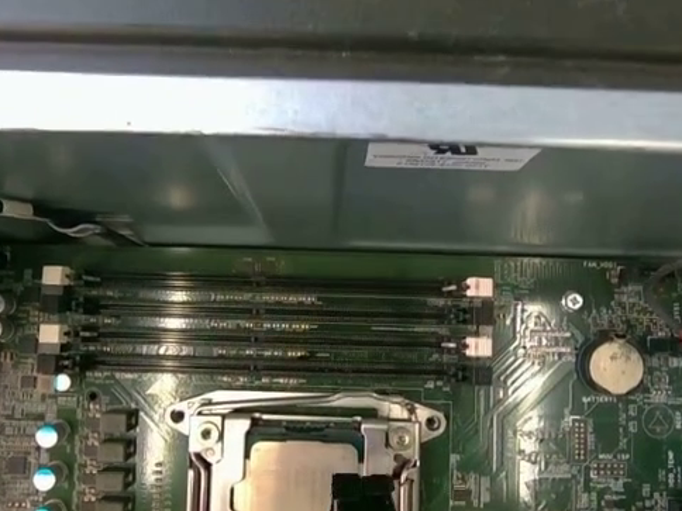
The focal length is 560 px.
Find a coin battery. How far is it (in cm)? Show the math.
Pixel: (613, 361)
Edges: (578, 353), (642, 374)
Apparent size = √((642 - 578)² + (374 - 353)²) = 67 px
Physical size ≈ 2.3 cm
Distance = focal length · physical size / apparent size = 560 · 2.3 / 67 = 19.2 cm
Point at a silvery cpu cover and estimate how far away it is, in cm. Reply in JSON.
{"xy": [206, 482], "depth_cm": 19.9}
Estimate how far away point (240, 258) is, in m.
0.209
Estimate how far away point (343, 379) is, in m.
0.205
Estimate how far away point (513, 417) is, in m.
0.206
